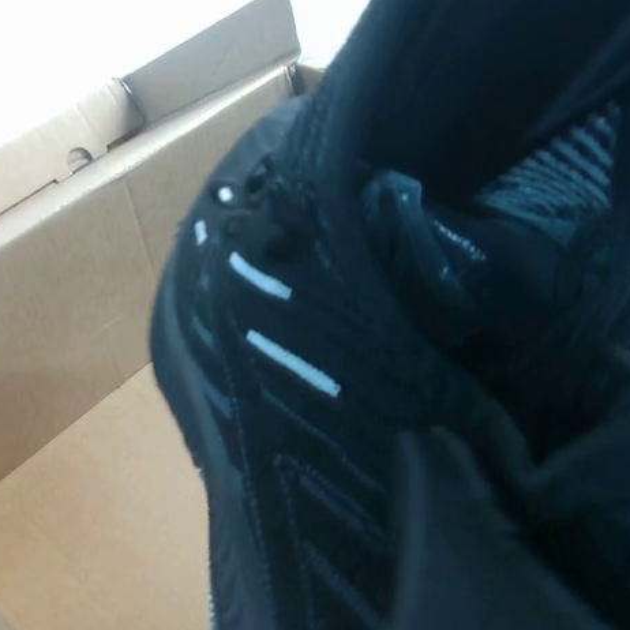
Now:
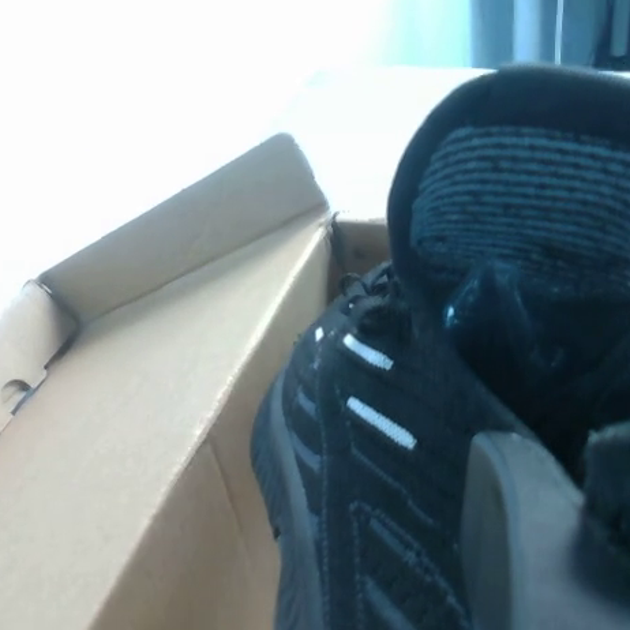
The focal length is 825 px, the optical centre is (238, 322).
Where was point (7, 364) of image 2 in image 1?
[80, 135]
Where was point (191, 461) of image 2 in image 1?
[114, 190]
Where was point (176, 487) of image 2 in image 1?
[96, 201]
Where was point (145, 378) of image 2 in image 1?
[139, 151]
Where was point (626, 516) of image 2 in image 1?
on the gripper
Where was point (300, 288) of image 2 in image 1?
[258, 109]
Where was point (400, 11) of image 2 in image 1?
out of view
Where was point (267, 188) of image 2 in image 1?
[268, 31]
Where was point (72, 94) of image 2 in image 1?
out of view
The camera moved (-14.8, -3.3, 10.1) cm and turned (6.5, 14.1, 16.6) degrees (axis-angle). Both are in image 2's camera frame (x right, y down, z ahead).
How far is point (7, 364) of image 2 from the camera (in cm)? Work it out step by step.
In image 1: (80, 135)
Lens distortion: small
Corrected for the turn = (80, 135) rotated by (-6.5, -14.1, -16.6) degrees = (-177, 305)
Shift in x = -177 - 7 = -184 px
Pixels from centre = -177 - 238 = -415 px
Depth = (focal length * move right - pixels from centre * move ahead) / shift = (825 * (-14.8) - (-415) * 10.1) / (-184) = (-12210 - (-4191.5)) / (-184) = -8018.5 / (-184) = 43.6 cm
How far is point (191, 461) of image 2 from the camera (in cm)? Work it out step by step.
In image 1: (114, 190)
Lens distortion: small
Corrected for the turn = (114, 190) rotated by (-6.5, -14.1, -16.6) degrees = (-123, 352)
Shift in x = -123 - 191 = -314 px
Pixels from centre = -123 - 238 = -361 px
Depth = (focal length * move right - pixels from centre * move ahead) / shift = (825 * (-14.8) - (-361) * 10.1) / (-314) = (-12210 - (-3646.1)) / (-314) = -8563.9 / (-314) = 27.3 cm
